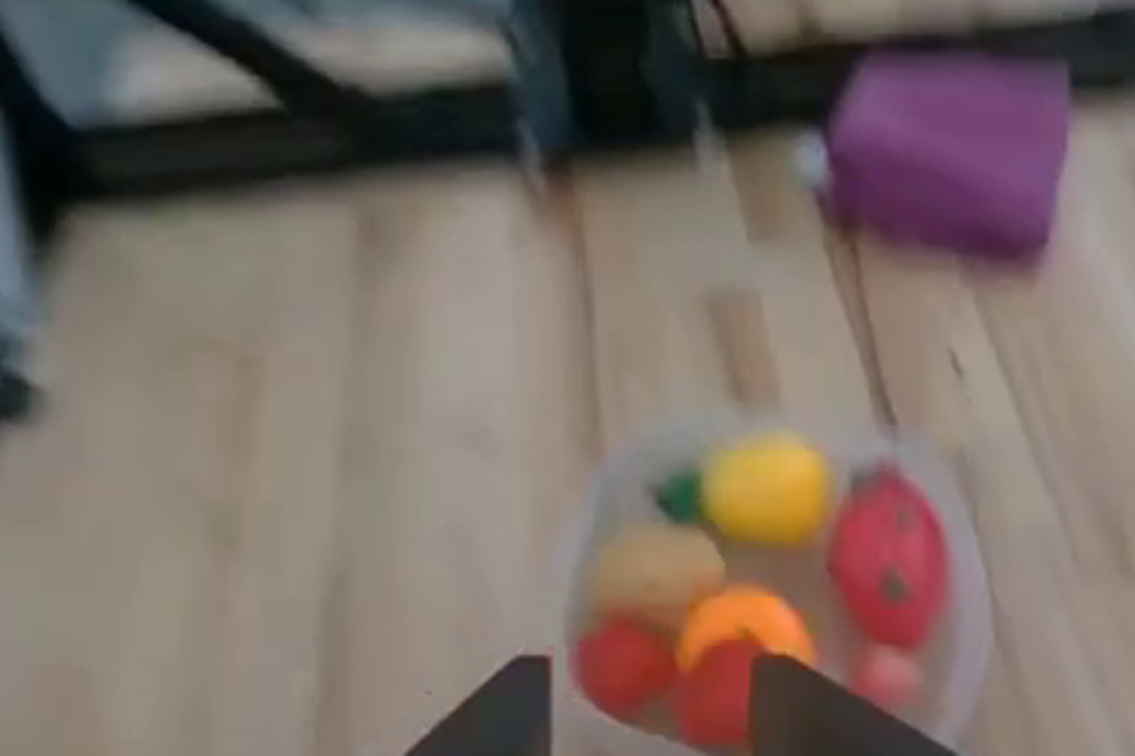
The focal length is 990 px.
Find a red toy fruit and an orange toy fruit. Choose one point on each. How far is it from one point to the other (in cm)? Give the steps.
Red toy fruit: at (888, 540), depth ≈ 40.1 cm
Orange toy fruit: at (744, 613), depth ≈ 38.7 cm
Offset across the image ≈ 6.7 cm
Depth offset = 40.1 - 38.7 = 1.4 cm
Total distance = √(offset across the image² + depth offset²) = √(6.7² + 1.4²) = 6.8 cm
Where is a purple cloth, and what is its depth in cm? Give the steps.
Pixel: (949, 123)
Edge pixels: (826, 137), (1060, 166)
Span in pixels = √((1060 - 826)² + (166 - 137)²) = 236 px
Physical span ≈ 13.0 cm
Distance from the camera = focal length · physical span / span in pixels = 990 · 13.0 / 236 = 54.5 cm
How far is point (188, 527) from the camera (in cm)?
49.8
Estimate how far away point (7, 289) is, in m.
0.585
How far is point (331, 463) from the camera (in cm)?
51.2
